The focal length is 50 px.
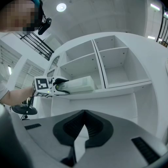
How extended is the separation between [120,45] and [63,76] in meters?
0.698

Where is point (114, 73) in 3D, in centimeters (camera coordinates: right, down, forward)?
(32.3, -11.5, 47.9)

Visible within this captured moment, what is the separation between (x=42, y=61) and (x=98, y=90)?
7.115 feet

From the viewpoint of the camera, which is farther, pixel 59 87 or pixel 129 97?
pixel 129 97

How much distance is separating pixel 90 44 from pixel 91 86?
1.995 feet

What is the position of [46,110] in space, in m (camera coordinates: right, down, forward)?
(-0.471, 0.334, 0.488)

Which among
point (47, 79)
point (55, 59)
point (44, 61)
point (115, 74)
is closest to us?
point (47, 79)

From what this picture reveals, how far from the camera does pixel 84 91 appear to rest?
0.919 feet

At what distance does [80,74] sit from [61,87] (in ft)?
1.261

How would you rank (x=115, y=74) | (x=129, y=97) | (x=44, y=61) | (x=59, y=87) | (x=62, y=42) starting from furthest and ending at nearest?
(x=62, y=42), (x=44, y=61), (x=115, y=74), (x=129, y=97), (x=59, y=87)

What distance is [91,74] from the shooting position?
1.879 ft

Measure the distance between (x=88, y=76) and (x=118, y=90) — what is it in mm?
167

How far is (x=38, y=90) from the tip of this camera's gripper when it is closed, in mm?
193

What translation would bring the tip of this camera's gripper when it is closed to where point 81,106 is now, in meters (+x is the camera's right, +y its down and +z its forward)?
(-0.020, 0.179, 0.387)

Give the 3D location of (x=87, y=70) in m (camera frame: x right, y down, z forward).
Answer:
(0.040, -0.156, 0.569)

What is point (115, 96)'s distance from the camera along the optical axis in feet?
1.321

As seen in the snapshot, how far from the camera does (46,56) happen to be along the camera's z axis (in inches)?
68.82

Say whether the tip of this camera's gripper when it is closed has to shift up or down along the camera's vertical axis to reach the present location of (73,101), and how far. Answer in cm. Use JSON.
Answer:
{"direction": "down", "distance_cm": 15.2}

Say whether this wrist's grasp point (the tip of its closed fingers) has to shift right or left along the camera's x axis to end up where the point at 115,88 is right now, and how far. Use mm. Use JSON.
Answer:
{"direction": "right", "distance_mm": 162}

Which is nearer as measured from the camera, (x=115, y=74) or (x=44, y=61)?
(x=115, y=74)

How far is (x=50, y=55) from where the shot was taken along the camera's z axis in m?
1.944

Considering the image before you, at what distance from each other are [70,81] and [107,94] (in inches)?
10.06

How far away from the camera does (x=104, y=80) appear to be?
0.832ft

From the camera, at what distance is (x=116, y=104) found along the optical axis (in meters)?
0.371

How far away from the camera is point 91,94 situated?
0.963 ft

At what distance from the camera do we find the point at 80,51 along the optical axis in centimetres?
62.6
